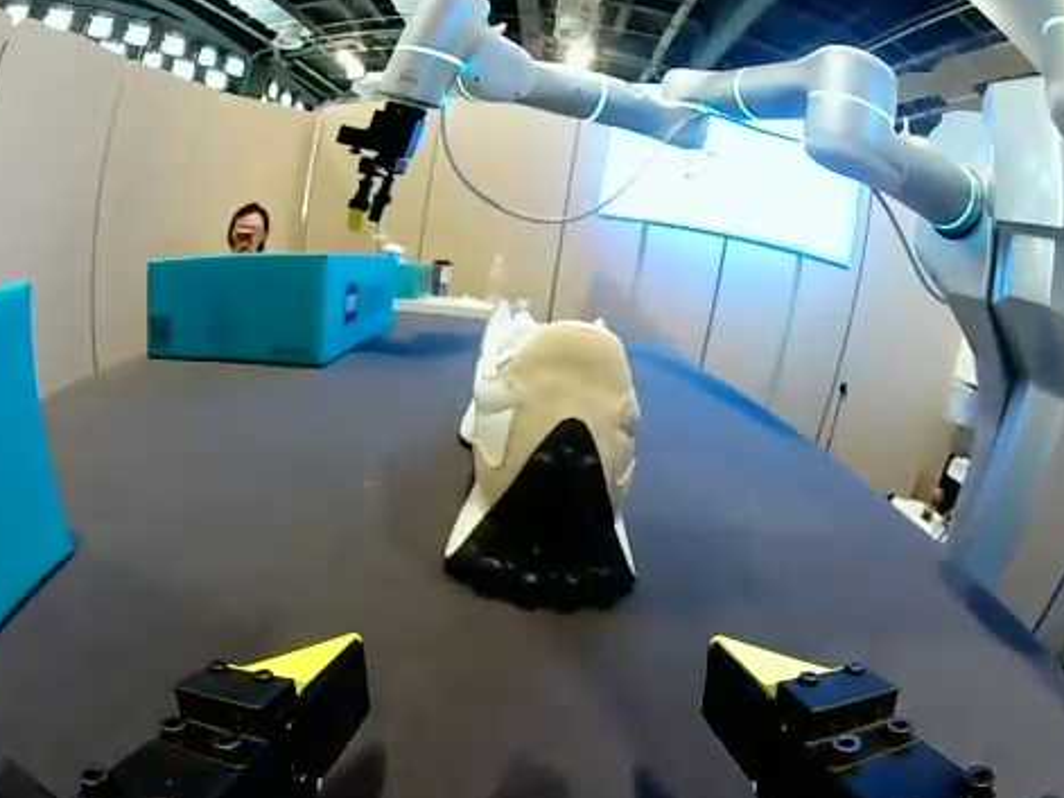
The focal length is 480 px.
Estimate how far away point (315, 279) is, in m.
0.490
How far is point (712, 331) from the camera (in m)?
2.226
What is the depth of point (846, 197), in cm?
130.7
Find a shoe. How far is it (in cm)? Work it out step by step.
Location: (536, 541)
Edges: (535, 607), (568, 322)
Apparent size = sqrt((568 - 535)**2 + (607 - 322)**2) = 287 px
True size ~ 12.6 cm
Depth = focal length * true size / apparent size = 480 * 12.6 / 287 = 21.1 cm
